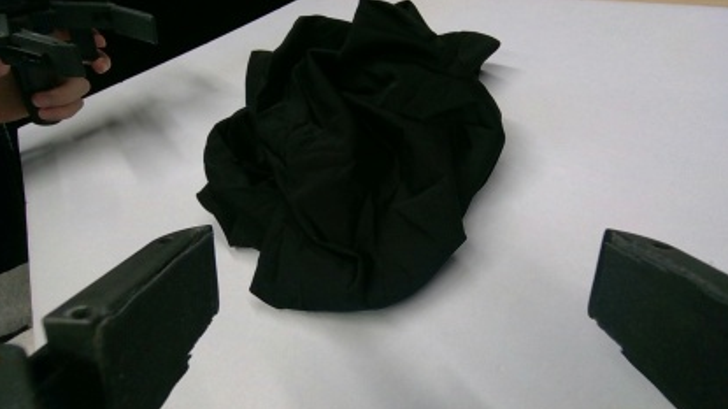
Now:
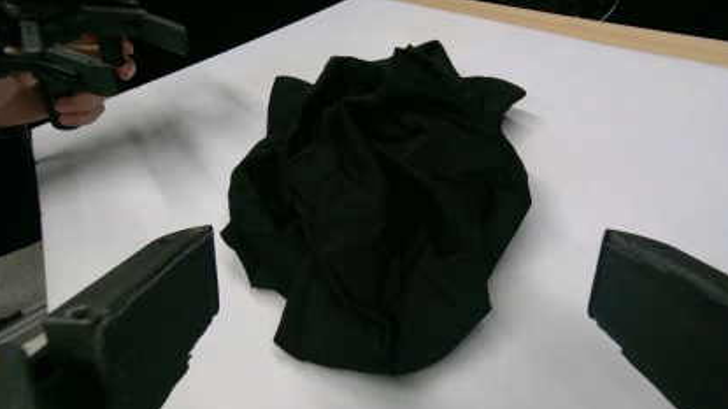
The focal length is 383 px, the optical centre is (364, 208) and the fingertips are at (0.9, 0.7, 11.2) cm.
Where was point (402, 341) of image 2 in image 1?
[376, 276]
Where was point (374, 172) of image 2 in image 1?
[342, 116]
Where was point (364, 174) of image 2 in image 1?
[333, 119]
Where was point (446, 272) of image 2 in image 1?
[420, 209]
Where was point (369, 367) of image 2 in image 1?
[343, 304]
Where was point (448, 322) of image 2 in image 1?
[422, 254]
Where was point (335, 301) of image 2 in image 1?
[308, 242]
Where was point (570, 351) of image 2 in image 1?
[549, 277]
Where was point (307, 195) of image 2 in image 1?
[278, 145]
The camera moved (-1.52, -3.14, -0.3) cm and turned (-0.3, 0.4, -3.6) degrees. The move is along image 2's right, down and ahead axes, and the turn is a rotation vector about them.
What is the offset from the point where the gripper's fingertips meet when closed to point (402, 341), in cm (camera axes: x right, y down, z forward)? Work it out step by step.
In image 1: (376, 276)
Lens distortion: small
With the camera's turn undone = (376, 276) rotated by (0.3, -0.4, 3.6) degrees = (369, 274)
Disparity in y = 274 − 341 = -67 px
Pixels from centre = 274 − 208 = 66 px
Depth = (focal length × move down − pixels from centre × move ahead) ÷ disparity = (383 × (-3.14) − 66 × (-0.3)) ÷ (-67) = (-1202.62 − (-19.8)) ÷ (-67) = -1182.82 ÷ (-67) = 17.7 cm
Right of the camera = (x − centre x) × depth ÷ focal length = (402 − 364) × 17.7 ÷ 383 = 1.8 cm
Down from the camera = (y − centre y) × depth ÷ focal length = (341 − 208) × 17.7 ÷ 383 = 6.1 cm
Offset = (right, down, depth) − fingertips = (1.8, 6.1, 17.7) − (0.9, 0.7, 11.2) = (0.9, 5.4, 6.5) cm
Between the fingers? no
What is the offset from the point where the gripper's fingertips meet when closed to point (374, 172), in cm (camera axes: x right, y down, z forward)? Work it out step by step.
In image 1: (342, 116)
Lens distortion: small
With the camera's turn undone = (342, 116) rotated by (0.3, -0.4, 3.6) degrees = (345, 113)
Disparity in y = 113 − 172 = -59 px
Pixels from centre = 113 − 208 = -95 px
Depth = (focal length × move down − pixels from centre × move ahead) ÷ disparity = (383 × (-3.14) − (-95) × (-0.3)) ÷ (-59) = (-1202.62 − 28.5) ÷ (-59) = -1231.12 ÷ (-59) = 20.9 cm
Right of the camera = (x − centre x) × depth ÷ focal length = (374 − 364) × 20.9 ÷ 383 = 0.5 cm
Down from the camera = (y − centre y) × depth ÷ focal length = (172 − 208) × 20.9 ÷ 383 = -2.0 cm
Offset = (right, down, depth) − fingertips = (0.5, -2.0, 20.9) − (0.9, 0.7, 11.2) = (-0.4, -2.7, 9.7) cm
Between the fingers? no
